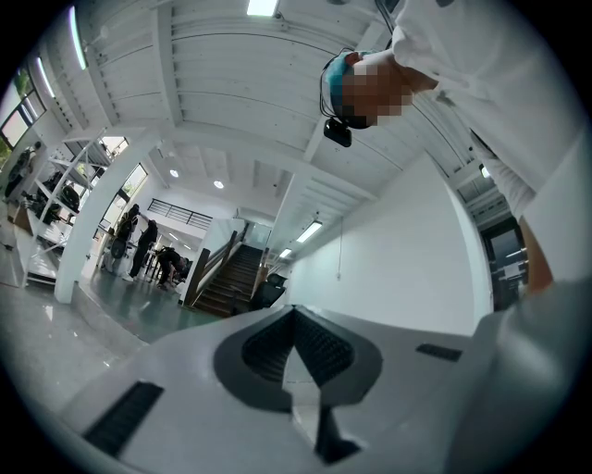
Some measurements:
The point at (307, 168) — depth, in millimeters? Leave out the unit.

1686

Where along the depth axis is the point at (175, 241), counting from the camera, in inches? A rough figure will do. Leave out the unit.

232

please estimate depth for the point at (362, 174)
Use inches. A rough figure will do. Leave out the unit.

71

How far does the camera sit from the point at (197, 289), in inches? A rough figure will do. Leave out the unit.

103

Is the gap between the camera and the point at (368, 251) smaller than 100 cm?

no

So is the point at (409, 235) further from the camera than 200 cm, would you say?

no

